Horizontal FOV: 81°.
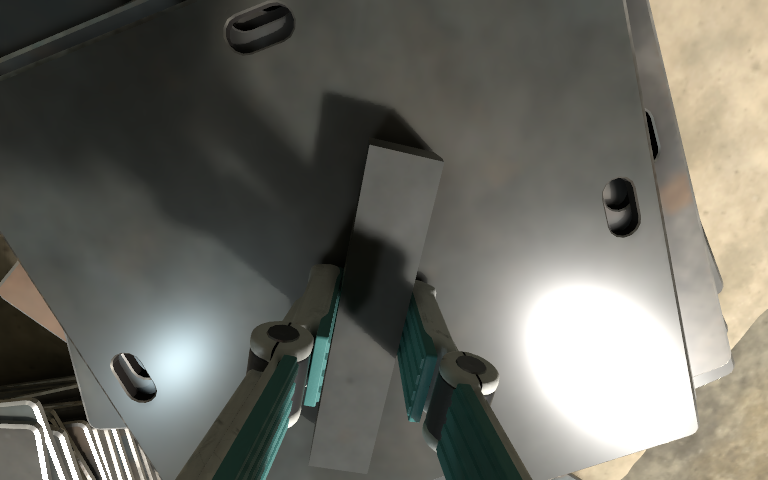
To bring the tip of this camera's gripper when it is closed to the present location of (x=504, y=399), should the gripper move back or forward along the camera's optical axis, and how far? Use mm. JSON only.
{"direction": "forward", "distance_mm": 35}

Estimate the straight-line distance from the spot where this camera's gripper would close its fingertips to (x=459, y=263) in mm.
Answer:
44

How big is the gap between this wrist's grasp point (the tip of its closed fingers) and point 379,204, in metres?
0.047

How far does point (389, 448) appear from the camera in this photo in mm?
210

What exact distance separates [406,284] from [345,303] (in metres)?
0.023

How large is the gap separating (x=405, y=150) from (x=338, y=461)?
0.126 metres

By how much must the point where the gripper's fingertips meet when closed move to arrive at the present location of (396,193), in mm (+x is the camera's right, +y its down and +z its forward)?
(10, -46, -21)

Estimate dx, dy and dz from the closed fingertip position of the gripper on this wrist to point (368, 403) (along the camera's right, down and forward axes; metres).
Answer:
(0.000, 0.033, 0.003)

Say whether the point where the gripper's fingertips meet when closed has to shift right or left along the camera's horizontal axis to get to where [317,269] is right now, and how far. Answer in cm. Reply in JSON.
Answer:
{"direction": "left", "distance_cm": 2.0}

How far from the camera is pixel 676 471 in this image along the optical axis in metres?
0.659

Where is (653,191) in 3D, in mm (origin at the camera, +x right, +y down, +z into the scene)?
(107, -19, 178)

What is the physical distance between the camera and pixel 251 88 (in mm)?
161

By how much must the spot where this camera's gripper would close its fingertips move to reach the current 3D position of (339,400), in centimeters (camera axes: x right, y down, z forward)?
(-1.1, 3.2, 0.2)

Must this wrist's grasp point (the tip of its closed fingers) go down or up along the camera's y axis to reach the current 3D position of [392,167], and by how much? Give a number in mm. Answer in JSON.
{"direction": "up", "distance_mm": 54}

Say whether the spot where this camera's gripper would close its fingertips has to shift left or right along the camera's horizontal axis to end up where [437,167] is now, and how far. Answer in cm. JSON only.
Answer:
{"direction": "right", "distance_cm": 2.3}

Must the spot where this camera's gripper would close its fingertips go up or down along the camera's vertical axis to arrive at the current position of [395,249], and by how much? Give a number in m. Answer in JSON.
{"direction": "up", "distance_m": 0.027}

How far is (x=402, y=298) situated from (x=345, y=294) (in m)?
0.020

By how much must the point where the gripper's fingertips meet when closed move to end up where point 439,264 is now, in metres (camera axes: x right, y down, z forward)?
(0.029, -0.020, 0.014)

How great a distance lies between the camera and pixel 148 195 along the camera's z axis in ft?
0.561

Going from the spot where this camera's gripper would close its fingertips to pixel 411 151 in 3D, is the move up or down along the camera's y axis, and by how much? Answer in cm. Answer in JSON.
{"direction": "up", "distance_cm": 6.0}
